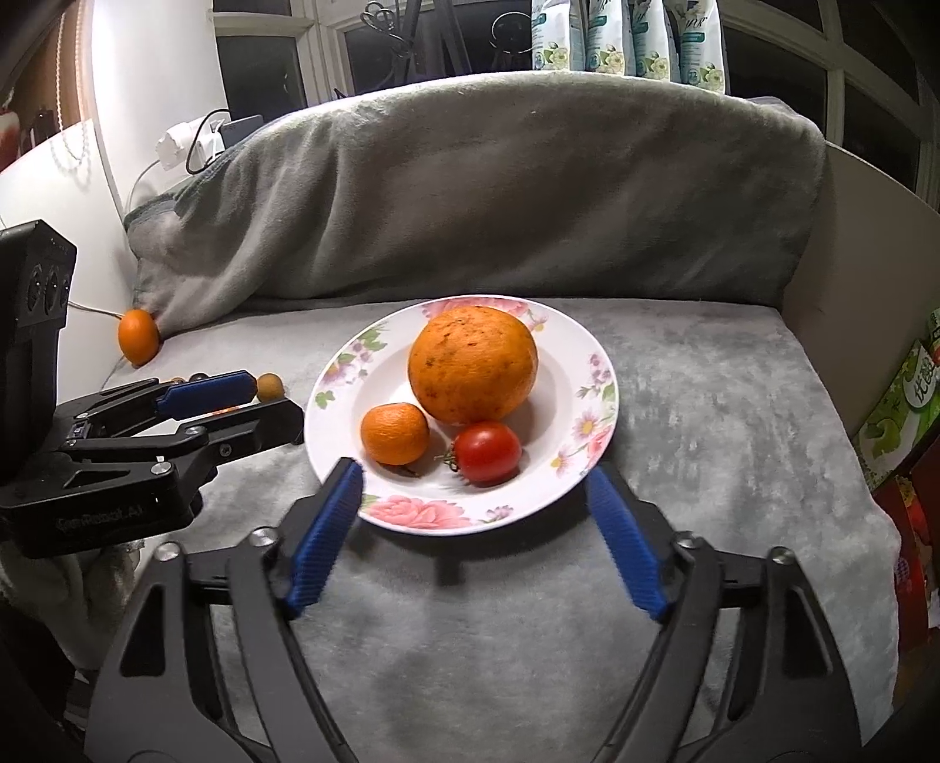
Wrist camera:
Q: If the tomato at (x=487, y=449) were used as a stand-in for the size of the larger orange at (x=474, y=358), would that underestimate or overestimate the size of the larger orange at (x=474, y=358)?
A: underestimate
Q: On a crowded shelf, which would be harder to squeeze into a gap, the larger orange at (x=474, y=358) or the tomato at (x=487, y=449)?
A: the larger orange
